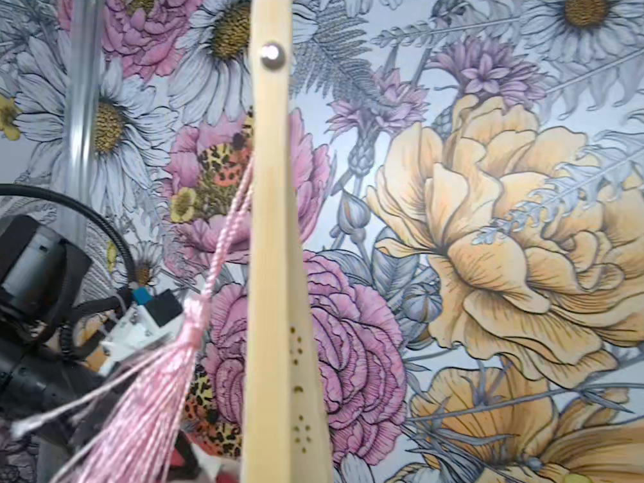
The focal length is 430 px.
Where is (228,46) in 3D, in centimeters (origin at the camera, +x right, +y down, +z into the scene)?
(-15.8, -29.4, 71.8)

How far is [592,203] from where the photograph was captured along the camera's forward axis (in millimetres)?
538

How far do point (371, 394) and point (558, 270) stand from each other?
26.7cm

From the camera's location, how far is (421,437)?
567 mm

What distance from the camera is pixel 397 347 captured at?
58.9 centimetres

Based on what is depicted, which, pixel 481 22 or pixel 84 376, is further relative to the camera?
pixel 481 22

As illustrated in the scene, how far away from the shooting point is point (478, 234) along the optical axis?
1.875 ft

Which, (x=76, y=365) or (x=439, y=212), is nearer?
(x=76, y=365)

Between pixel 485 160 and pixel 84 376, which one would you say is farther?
pixel 485 160

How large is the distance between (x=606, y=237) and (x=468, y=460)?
28.9 cm

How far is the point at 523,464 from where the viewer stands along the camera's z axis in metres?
0.527

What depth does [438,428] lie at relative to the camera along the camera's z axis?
562 mm

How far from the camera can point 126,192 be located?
0.773m

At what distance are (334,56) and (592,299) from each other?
0.447 m

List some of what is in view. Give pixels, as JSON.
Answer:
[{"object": "held fan", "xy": [268, 312]}]

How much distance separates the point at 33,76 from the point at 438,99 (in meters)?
0.673

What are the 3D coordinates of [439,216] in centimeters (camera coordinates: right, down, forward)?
(14.7, -2.7, 58.8)

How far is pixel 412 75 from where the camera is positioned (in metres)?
0.622
